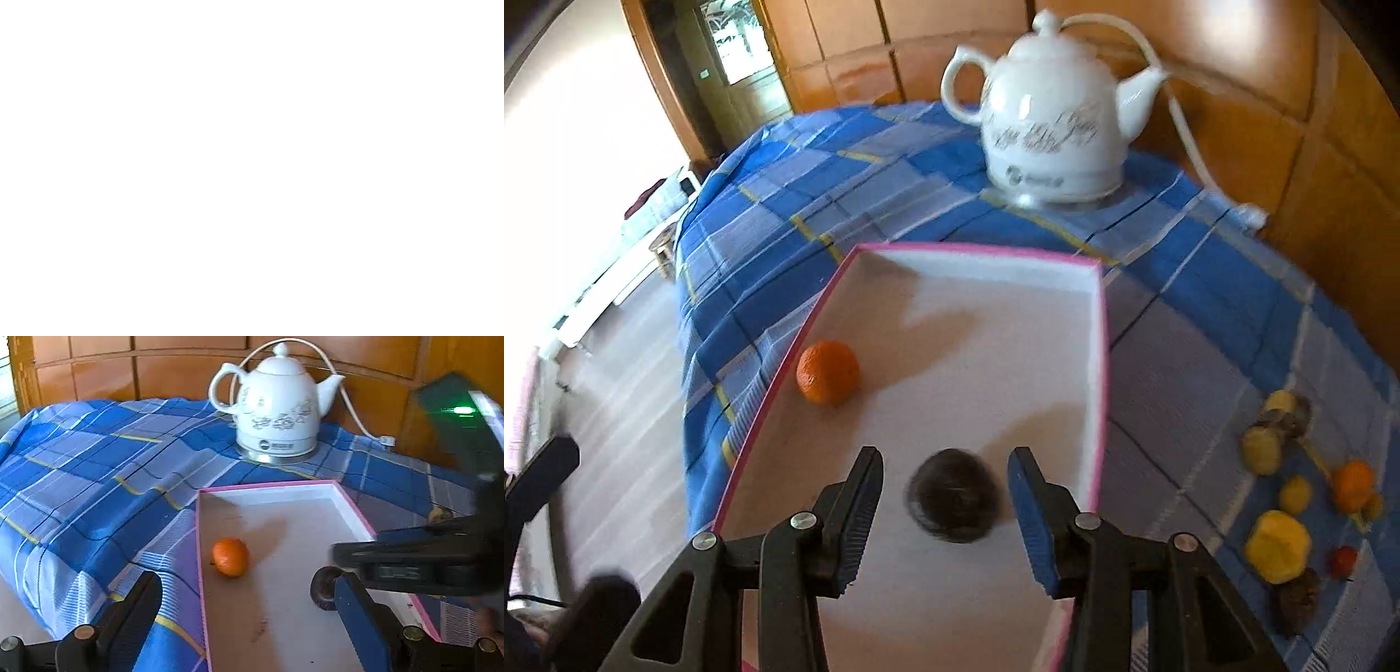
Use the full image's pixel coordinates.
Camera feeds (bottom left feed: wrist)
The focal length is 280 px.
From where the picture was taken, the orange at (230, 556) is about 260 mm away.
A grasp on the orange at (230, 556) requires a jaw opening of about 36 mm.
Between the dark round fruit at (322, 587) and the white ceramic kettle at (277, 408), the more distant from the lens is the white ceramic kettle.
